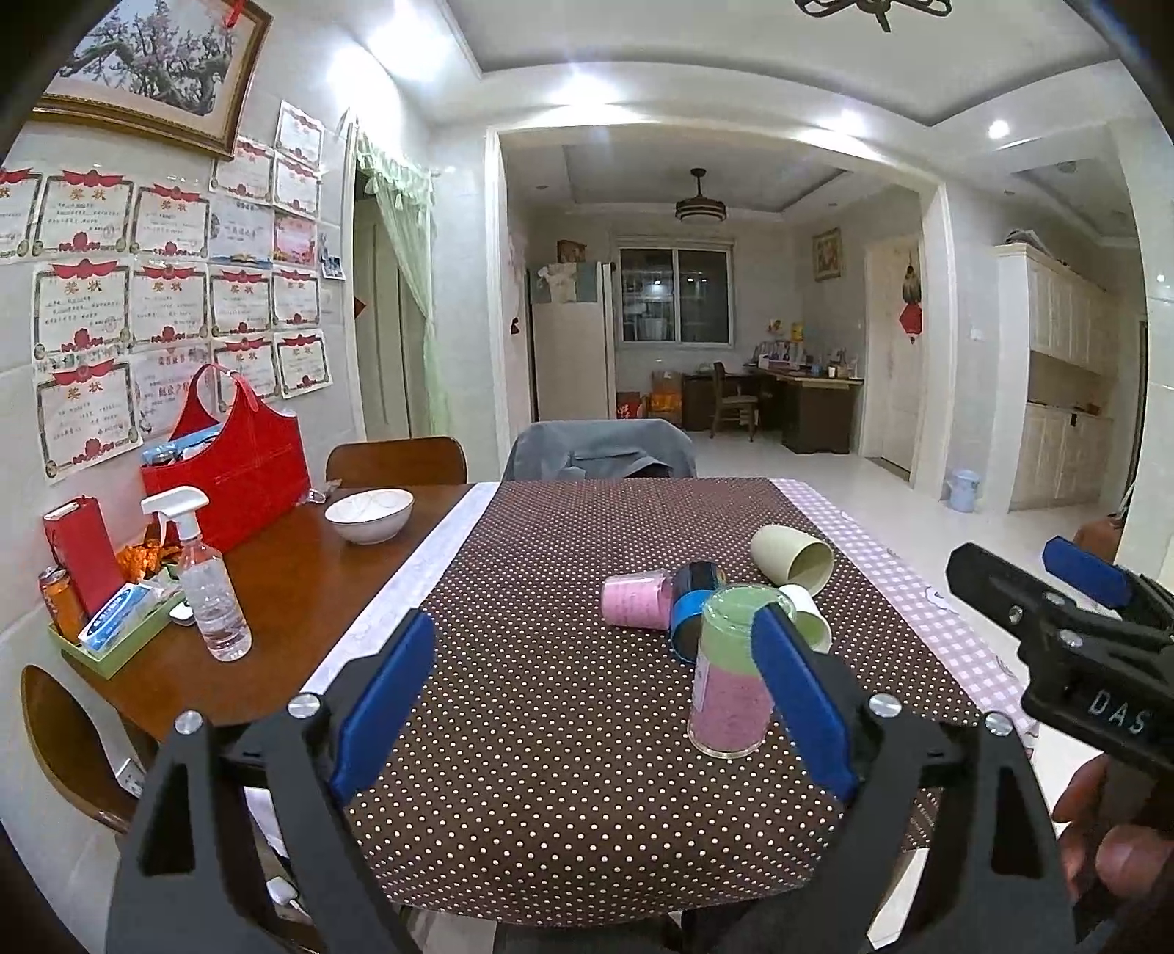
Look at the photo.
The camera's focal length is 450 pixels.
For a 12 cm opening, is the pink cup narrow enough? yes
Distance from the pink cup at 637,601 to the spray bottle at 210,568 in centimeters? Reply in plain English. Somewhere around 50.0 cm.
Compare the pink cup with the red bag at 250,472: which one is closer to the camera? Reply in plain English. Pretty sure it's the pink cup.
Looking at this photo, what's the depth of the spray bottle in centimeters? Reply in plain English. Maybe 38.1 cm.
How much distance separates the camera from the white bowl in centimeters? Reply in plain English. It's roughly 75.0 cm from the lens.
